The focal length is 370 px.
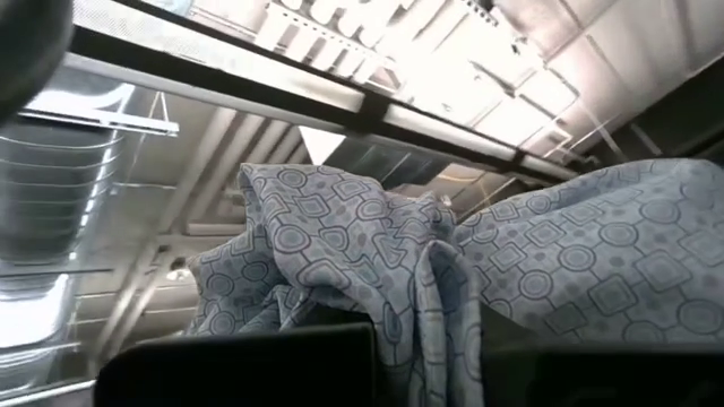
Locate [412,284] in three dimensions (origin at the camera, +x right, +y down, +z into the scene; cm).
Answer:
(1.1, 1.7, 8.3)

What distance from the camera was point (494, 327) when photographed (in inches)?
2.50

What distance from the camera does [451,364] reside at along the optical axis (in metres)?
0.061

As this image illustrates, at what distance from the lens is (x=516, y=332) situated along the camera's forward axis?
6.1cm

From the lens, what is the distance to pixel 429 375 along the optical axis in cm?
7.2

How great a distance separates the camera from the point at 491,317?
67mm

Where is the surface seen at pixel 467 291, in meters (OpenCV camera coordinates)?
(0.022, 0.018, 0.077)

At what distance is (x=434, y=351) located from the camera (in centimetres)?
6.9

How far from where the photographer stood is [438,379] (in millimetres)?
68

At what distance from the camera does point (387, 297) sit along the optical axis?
3.00 inches

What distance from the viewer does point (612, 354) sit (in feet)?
0.116

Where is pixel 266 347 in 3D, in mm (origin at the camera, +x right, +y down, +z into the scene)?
(-10, 14, 36)
